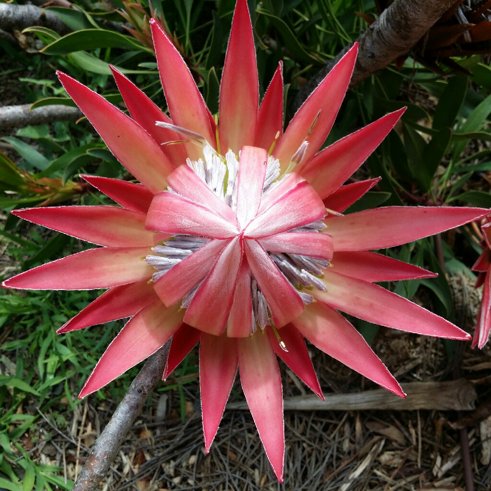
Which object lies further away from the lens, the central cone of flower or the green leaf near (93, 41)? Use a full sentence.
Depth comparison of the central cone of flower and the green leaf near (93, 41): the farther is the green leaf.
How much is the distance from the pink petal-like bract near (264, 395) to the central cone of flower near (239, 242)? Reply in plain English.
Straight-line distance, the pink petal-like bract near (264, 395) to the central cone of flower near (239, 242): 6.7 cm.
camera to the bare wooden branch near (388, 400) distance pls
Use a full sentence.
The range from the camera to the bare wooden branch near (388, 400) is 39.0 cm.
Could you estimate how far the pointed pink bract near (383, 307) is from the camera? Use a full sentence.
The pointed pink bract near (383, 307) lies at roughly 27.1 cm from the camera.
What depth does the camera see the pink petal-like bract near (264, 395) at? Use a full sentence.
In this image, the depth of the pink petal-like bract near (264, 395) is roughly 27.0 cm.
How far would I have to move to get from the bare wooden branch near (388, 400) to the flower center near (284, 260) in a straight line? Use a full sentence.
The estimated distance from the flower center near (284, 260) to the bare wooden branch near (388, 400) is 15.6 cm.
